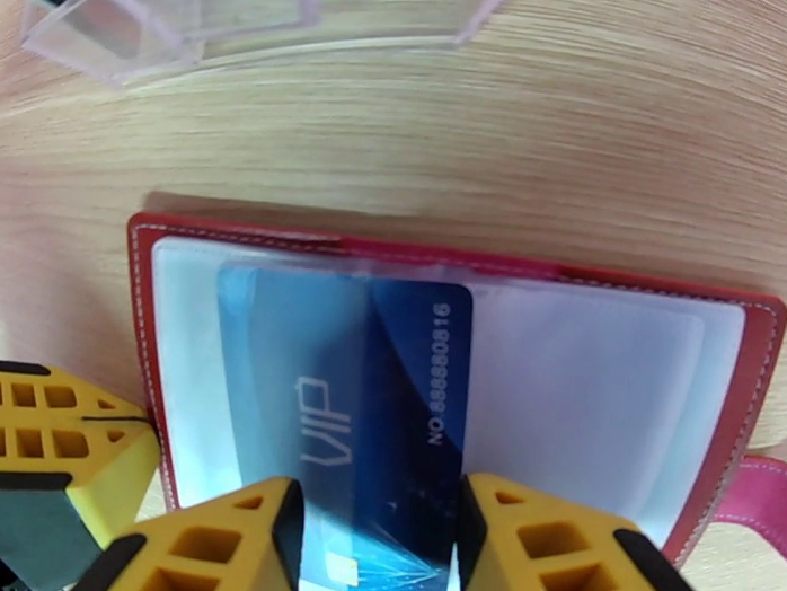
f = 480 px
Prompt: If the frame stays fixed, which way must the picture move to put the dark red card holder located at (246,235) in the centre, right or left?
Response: right

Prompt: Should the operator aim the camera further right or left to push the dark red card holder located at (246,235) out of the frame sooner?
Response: right

